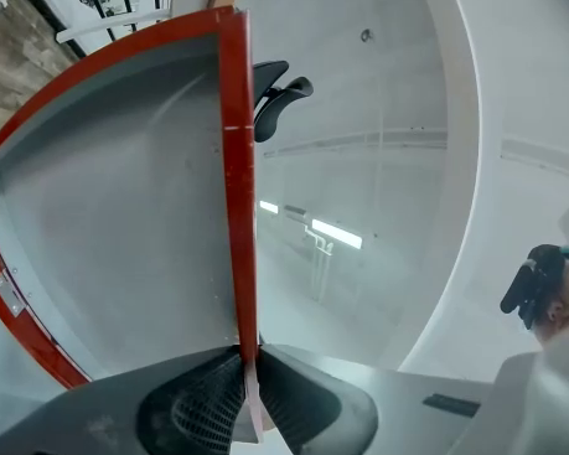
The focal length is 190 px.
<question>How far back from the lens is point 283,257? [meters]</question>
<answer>5.00 m.</answer>
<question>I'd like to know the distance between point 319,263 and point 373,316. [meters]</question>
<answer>1.35 m.</answer>
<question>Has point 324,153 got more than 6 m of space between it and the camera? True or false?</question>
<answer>False.</answer>
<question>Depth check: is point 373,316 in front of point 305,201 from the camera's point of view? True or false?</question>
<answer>True.</answer>
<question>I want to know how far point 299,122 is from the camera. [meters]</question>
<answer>4.39 m.</answer>
